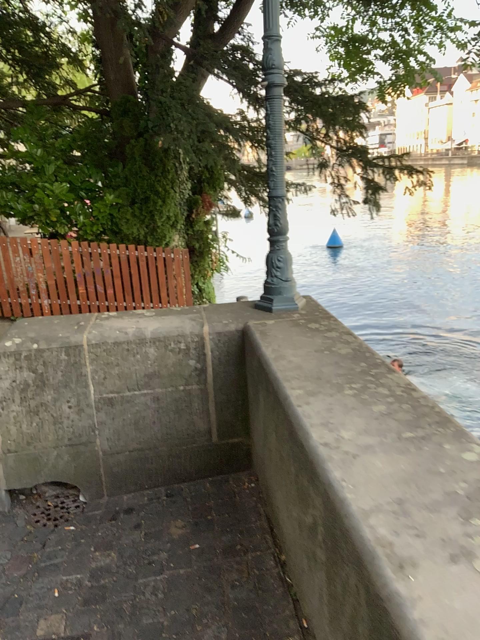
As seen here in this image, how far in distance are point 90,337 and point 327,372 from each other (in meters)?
1.16

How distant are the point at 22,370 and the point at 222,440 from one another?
1.00 metres

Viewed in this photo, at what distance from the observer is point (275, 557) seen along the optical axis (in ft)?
6.83

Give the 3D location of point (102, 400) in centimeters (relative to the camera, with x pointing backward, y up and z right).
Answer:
(-252, -39, -65)

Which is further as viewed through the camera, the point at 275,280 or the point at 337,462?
the point at 275,280

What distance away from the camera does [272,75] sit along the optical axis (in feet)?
8.22

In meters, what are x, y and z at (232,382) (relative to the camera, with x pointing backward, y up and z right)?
(-2.58, -0.31, -0.04)

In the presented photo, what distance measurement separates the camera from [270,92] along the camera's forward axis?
2.49 meters

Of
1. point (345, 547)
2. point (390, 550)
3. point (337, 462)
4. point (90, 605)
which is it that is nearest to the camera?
point (390, 550)

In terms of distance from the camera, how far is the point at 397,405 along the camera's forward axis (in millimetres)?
1579

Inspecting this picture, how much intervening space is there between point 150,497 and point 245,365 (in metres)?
0.79

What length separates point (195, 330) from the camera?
8.23 feet

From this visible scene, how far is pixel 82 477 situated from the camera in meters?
2.61

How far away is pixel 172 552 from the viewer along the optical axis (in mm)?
2166

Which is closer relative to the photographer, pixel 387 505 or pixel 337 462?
pixel 387 505

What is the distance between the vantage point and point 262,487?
7.64ft

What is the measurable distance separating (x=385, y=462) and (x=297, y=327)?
110cm

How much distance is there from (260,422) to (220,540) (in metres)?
0.52

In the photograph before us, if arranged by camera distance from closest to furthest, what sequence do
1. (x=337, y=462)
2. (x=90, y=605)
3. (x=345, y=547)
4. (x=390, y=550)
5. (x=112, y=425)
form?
(x=390, y=550) → (x=345, y=547) → (x=337, y=462) → (x=90, y=605) → (x=112, y=425)

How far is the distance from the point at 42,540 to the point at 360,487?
170 centimetres

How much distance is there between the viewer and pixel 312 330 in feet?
7.58

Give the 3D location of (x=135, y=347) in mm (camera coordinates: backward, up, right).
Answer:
(-2477, -136, -491)
